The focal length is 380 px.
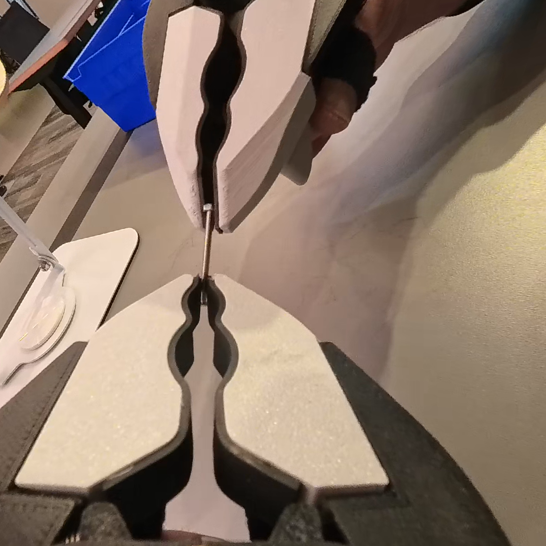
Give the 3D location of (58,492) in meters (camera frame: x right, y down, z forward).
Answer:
(-0.035, 0.036, 0.053)

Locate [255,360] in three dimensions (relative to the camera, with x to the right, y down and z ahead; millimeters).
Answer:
(-6, 21, 88)

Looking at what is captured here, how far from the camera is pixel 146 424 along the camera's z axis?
0.220 feet

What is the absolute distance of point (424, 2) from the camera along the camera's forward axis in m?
0.236

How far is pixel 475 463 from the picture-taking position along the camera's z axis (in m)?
0.152

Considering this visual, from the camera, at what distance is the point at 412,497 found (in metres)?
0.063

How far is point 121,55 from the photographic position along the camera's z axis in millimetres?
440

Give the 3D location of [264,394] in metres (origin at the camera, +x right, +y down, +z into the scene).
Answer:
(-0.003, 0.026, 0.079)

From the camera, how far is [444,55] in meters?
0.308

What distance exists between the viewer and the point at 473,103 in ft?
0.874

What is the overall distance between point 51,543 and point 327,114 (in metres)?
0.154

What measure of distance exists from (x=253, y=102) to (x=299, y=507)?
0.123 meters

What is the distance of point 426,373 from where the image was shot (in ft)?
0.586

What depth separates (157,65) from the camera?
159 mm
